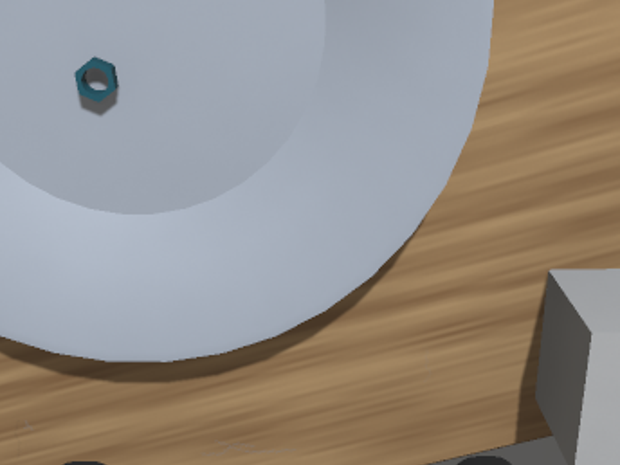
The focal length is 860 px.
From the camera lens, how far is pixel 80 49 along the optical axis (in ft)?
0.726

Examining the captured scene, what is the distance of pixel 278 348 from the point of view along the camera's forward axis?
260 mm

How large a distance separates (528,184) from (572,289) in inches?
1.22

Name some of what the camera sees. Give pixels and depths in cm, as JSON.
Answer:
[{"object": "plate", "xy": [209, 127], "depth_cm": 23.0}, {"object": "nut", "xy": [87, 87], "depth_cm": 22.3}]

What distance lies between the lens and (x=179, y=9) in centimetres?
21.8

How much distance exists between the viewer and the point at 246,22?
0.220 m

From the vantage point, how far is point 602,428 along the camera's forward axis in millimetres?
227

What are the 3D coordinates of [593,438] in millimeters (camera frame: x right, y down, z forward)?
(74, 54, 228)

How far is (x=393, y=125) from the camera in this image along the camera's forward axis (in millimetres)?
222

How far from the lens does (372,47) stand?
8.59 inches

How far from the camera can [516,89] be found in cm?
23.2

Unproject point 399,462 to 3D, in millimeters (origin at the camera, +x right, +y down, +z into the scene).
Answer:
(28, 73, 276)
